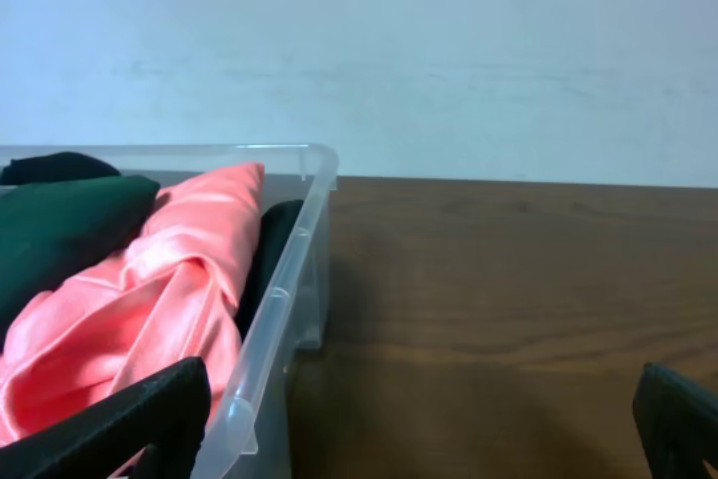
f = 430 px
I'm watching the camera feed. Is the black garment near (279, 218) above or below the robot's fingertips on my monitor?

Above.

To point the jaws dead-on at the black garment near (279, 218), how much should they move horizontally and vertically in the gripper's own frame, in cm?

Left 9.0cm and down 3.1cm.

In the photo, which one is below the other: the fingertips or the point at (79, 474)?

The point at (79, 474).

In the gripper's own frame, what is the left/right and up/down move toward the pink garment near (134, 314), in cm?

Left 12.1cm and down 3.3cm.

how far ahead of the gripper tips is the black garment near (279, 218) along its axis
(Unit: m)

0.180m.

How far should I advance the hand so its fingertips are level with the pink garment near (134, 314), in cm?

7.8cm.

